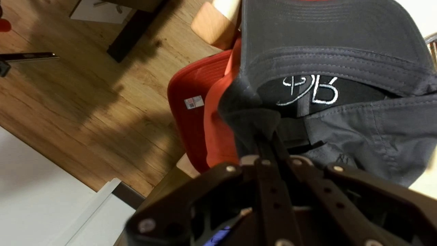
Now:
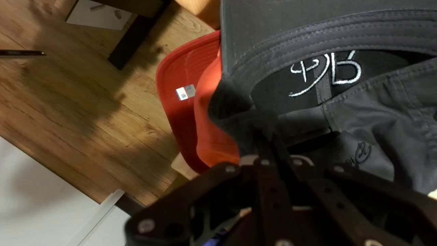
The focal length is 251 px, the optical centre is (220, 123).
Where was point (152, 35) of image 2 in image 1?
[151, 29]
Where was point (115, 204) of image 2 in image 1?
[112, 192]
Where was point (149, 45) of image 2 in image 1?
[148, 39]
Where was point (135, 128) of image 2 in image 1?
[132, 119]
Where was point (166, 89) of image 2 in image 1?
[176, 98]
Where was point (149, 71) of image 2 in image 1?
[147, 64]
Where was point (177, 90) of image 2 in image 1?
[186, 100]
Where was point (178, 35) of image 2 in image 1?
[178, 29]
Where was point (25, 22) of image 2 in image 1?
[23, 10]
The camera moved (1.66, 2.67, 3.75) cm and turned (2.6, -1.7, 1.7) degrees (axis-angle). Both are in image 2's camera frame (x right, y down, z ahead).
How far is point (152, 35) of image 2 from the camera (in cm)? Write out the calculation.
Match in image 1: (151, 29)
Lens distortion: small
Without the rotation = (151, 29) rotated by (-2.6, 1.7, -1.7) degrees = (157, 44)
Disparity in y = 44 − 35 = 9 px, too small to triangulate
Depth ≈ 109.0 cm
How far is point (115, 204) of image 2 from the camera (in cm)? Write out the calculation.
Match in image 1: (112, 192)
Lens distortion: small
Without the rotation = (112, 192) rotated by (-2.6, 1.7, -1.7) degrees = (122, 207)
Disparity in x = 122 − 115 = 7 px, too small to triangulate
Depth ≈ 123.8 cm
